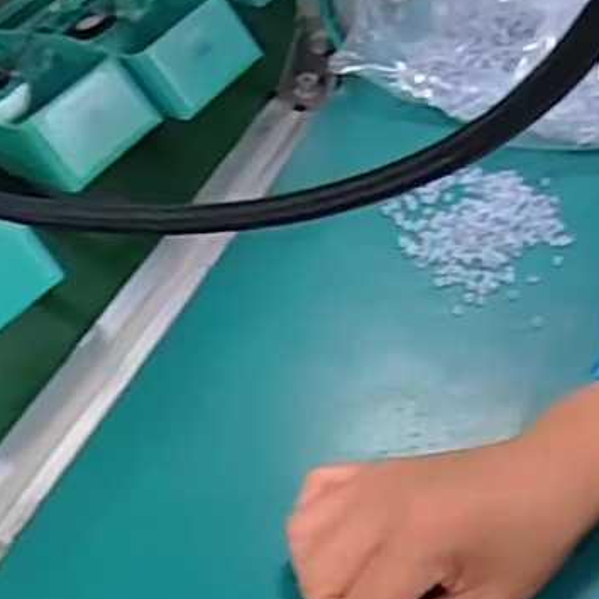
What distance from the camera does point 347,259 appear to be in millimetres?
536

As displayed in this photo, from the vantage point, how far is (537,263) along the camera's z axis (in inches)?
20.88

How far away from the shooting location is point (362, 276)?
1.733 ft

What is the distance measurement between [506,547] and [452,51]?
1.139 ft

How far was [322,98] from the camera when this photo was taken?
62.0 centimetres

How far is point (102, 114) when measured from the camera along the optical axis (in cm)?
57.4

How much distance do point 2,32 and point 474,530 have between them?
45.6cm

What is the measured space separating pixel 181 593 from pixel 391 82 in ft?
1.05

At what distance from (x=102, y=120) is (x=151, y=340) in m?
0.14

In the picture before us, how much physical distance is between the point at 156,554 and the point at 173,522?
1.6 cm

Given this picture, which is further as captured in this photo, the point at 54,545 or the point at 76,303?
the point at 76,303

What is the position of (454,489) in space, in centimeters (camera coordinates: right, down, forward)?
(6.3, 7.7, 40.0)

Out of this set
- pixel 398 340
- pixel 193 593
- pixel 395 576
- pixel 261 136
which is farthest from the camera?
pixel 261 136

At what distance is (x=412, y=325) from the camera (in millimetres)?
512

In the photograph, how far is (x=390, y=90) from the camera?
1.961 ft

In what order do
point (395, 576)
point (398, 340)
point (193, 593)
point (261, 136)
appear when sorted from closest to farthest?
1. point (395, 576)
2. point (193, 593)
3. point (398, 340)
4. point (261, 136)

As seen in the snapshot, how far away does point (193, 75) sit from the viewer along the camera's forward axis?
60.3 cm

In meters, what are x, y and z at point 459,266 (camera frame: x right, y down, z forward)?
(0.086, -0.018, 0.531)

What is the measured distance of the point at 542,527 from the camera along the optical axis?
0.39 m

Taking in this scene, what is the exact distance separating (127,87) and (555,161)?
253 mm

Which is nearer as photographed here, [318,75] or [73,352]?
[73,352]

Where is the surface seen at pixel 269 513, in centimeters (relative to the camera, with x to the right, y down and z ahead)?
(-1.3, 9.6, 44.5)

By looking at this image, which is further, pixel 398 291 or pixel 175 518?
pixel 398 291
